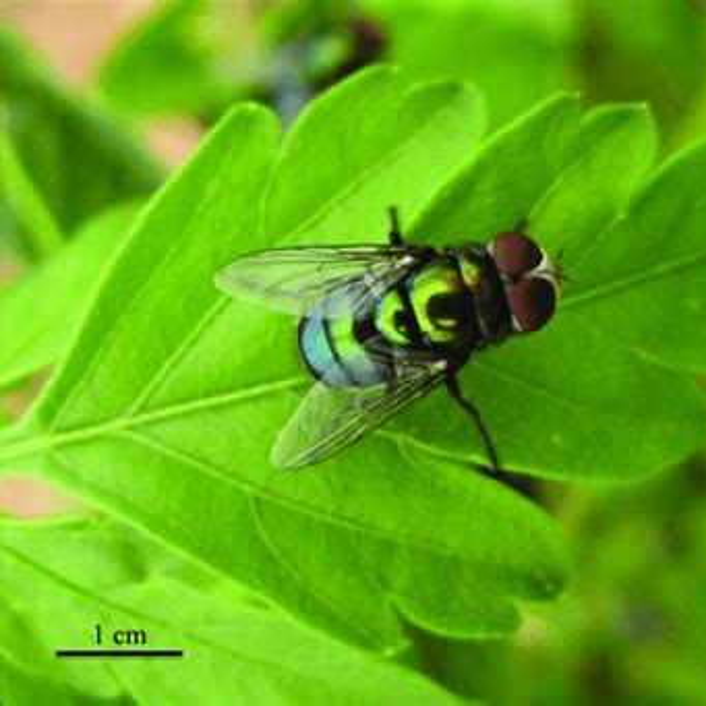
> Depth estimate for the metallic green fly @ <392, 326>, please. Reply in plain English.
The range from the camera to the metallic green fly @ <392, 326> is 92 millimeters.
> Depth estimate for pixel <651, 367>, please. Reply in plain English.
The range from the camera to pixel <651, 367> is 90 millimeters.
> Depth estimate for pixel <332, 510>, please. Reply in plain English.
The range from the camera to pixel <332, 510> is 87 millimeters.
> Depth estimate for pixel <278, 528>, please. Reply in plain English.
The range from the camera to pixel <278, 528> is 87 millimeters.
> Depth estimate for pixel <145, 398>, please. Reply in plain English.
The range from the camera to pixel <145, 398> is 90 millimeters.
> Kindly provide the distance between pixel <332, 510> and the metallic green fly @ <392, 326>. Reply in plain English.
The distance separating pixel <332, 510> and the metallic green fly @ <392, 326> is roughly 9 millimeters.
